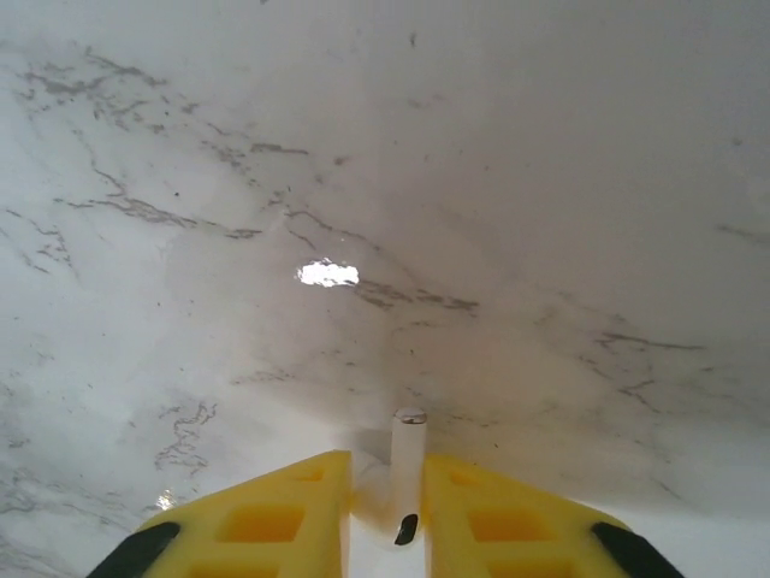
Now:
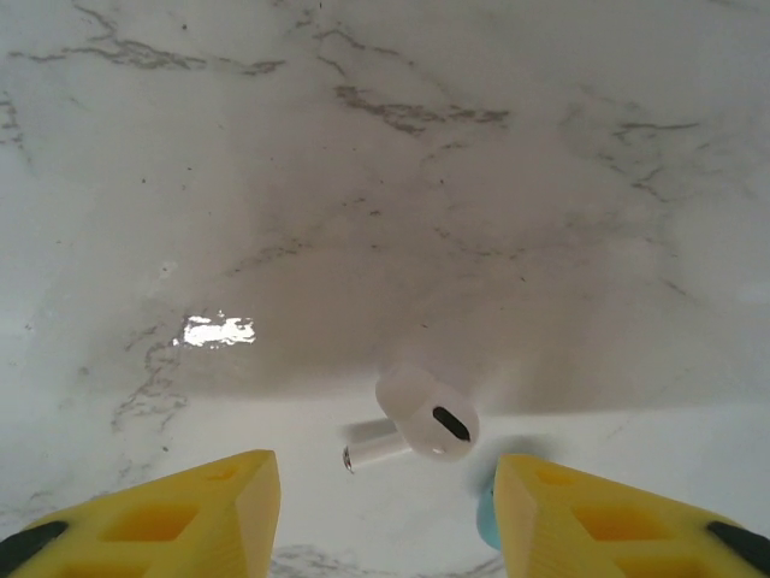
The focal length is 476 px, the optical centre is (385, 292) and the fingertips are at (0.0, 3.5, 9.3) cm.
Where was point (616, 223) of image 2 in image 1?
[599, 420]
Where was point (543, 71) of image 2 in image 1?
[515, 273]
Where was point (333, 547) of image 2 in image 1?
out of view
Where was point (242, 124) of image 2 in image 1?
[231, 275]
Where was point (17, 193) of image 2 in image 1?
[71, 296]
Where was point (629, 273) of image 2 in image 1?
[614, 466]
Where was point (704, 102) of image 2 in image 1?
[708, 329]
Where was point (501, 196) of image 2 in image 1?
[472, 374]
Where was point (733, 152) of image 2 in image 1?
[745, 382]
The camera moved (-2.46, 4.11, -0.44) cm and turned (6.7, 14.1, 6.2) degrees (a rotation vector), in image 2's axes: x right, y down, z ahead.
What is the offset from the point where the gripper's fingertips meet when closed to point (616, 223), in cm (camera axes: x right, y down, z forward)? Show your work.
Same point in image 1: (599, 420)
Lens distortion: small
Corrected for the turn = (599, 420) rotated by (-6.7, -14.1, -6.2) degrees = (489, 452)
Shift in y = 452 − 223 = 229 px
Pixels from centre = 452 − 292 = 160 px
Depth = (focal length × move down − pixels from centre × move ahead) / shift = (476 × 4.11 − 160 × (-0.44)) / 229 = (1956.36 − (-70.4)) / 229 = 2026.76 / 229 = 8.9 cm
Right of the camera = (x − centre x) × depth / focal length = (616 − 385) × 8.9 / 476 = 4.3 cm
Down from the camera = (y − centre y) × depth / focal length = (223 − 292) × 8.9 / 476 = -1.3 cm
From the fingertips = (right, down, depth) − fingertips = (4.3, -1.3, 8.9) − (0.0, 3.5, 9.3) = (4.3, -4.8, -0.4) cm
Between the fingers? no
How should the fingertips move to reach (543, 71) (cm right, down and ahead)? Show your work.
Same point in image 1: (515, 273)
Lens distortion: small
Corrected for the turn = (515, 273) rotated by (-6.7, -14.1, -6.2) degrees = (395, 321)
Shift in y = 321 − 71 = 250 px
Pixels from centre = 321 − 292 = 29 px
Depth = (focal length × move down − pixels from centre × move ahead) / shift = (476 × 4.11 − 29 × (-0.44)) / 250 = (1956.36 − (-12.76)) / 250 = 1969.12 / 250 = 7.9 cm
Right of the camera = (x − centre x) × depth / focal length = (543 − 385) × 7.9 / 476 = 2.6 cm
Down from the camera = (y − centre y) × depth / focal length = (71 − 292) × 7.9 / 476 = -3.7 cm
From the fingertips = (right, down, depth) − fingertips = (2.6, -3.7, 7.9) − (0.0, 3.5, 9.3) = (2.6, -7.2, -1.4) cm
Between the fingers? no
